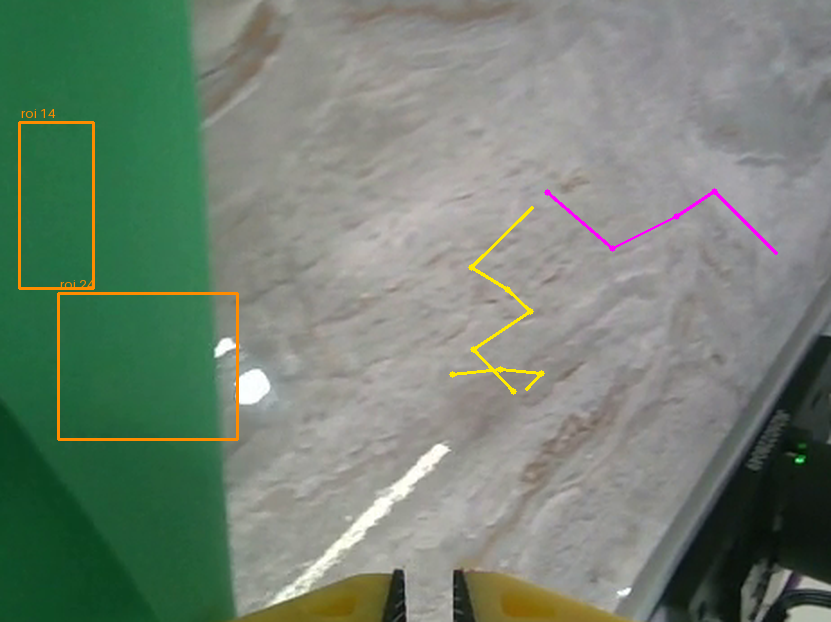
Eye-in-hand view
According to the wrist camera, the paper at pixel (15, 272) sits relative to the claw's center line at 5 cm up.
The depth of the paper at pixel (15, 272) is 7 cm.
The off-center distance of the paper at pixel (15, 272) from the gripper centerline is 4 cm left.
